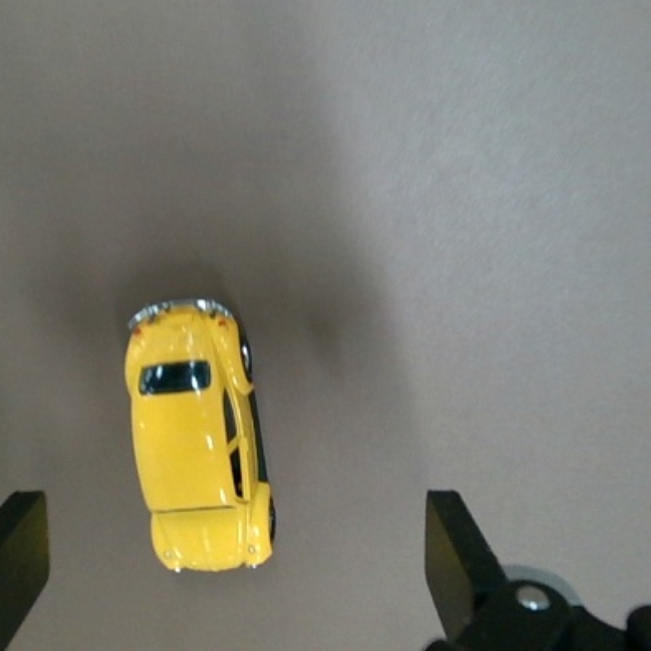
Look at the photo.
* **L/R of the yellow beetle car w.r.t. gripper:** left
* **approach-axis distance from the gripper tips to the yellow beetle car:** 5.9 centimetres
